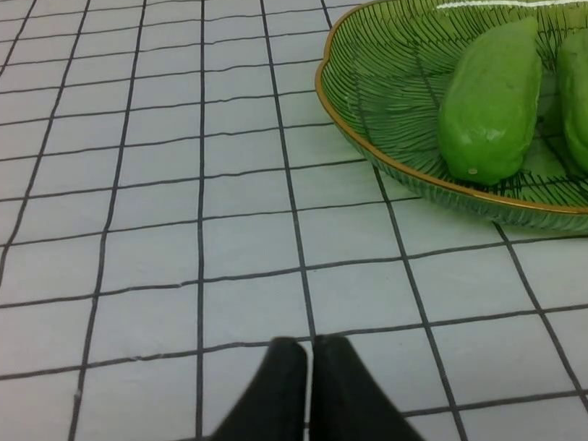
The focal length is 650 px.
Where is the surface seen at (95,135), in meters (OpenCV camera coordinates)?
(-0.120, -0.051, 0.396)

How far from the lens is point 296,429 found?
0.087 meters

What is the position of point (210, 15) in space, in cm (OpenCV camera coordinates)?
(-6.5, -16.0, 51.0)

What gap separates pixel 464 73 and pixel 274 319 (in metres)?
0.163

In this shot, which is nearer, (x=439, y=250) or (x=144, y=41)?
(x=439, y=250)

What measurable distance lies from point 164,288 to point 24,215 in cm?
9.9

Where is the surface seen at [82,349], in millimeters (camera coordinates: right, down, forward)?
(-90, 55, 277)

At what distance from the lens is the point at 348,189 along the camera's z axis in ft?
1.125

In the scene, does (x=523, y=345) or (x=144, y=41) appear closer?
(x=523, y=345)

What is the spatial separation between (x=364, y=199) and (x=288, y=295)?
73 millimetres

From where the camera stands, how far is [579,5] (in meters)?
0.412

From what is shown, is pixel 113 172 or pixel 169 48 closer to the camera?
pixel 113 172

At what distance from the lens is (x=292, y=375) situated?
0.098 meters

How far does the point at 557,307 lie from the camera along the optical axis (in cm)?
27.7

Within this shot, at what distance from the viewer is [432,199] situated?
0.986ft

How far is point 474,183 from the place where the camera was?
32.6 cm

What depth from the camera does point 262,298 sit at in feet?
0.956

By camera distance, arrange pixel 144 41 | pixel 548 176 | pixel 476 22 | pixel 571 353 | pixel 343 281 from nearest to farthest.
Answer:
pixel 571 353 → pixel 343 281 → pixel 548 176 → pixel 476 22 → pixel 144 41

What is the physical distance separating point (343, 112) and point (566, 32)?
0.535 feet

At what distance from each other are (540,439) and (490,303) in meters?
0.064

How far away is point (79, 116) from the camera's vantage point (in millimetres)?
413

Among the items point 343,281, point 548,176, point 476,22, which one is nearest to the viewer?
point 343,281

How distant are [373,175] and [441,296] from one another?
0.293 ft
